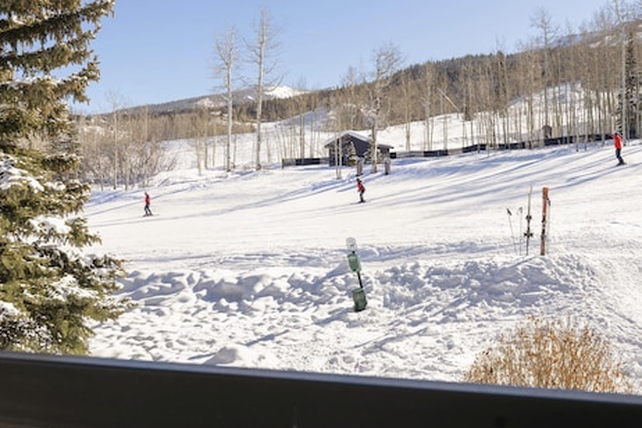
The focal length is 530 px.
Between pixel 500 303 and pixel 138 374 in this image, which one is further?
pixel 500 303

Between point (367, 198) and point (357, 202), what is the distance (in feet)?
4.05

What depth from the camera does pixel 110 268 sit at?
24.5ft

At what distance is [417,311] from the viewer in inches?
375

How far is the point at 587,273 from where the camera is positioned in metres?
9.64

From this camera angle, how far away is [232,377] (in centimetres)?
89

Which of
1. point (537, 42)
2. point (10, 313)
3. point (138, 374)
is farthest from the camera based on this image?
point (537, 42)

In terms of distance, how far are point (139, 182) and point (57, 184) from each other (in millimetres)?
48813

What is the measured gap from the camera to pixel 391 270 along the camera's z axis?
36.7ft

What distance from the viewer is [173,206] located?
3206 centimetres

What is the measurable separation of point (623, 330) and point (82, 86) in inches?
324

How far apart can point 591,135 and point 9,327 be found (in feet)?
134

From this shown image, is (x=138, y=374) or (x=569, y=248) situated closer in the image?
(x=138, y=374)

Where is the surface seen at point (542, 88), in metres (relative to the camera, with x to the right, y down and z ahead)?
(20.69, -11.74, 48.28)

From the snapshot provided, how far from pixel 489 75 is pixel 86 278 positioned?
52.0 m

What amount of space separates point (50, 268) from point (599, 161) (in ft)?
88.5

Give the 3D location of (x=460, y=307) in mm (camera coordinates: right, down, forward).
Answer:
(2471, 1650, 9364)

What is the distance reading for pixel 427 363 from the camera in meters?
7.53

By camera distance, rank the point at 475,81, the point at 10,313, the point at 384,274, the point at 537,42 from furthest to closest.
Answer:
1. the point at 475,81
2. the point at 537,42
3. the point at 384,274
4. the point at 10,313

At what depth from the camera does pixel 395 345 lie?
8297 millimetres

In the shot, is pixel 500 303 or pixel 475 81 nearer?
pixel 500 303

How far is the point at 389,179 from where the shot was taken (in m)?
32.6

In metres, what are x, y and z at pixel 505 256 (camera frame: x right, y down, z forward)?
(3.91, 0.89, 11.18)
